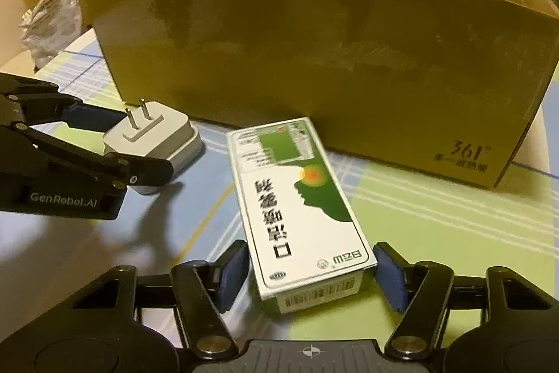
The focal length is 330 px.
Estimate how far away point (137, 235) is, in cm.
18.8
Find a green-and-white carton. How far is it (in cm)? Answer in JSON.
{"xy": [310, 251], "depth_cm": 13.1}
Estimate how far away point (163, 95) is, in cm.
25.2
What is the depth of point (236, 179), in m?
0.159
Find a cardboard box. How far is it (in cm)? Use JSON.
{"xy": [416, 46], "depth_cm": 15.5}
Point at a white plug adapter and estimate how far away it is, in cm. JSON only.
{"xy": [154, 131], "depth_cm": 20.7}
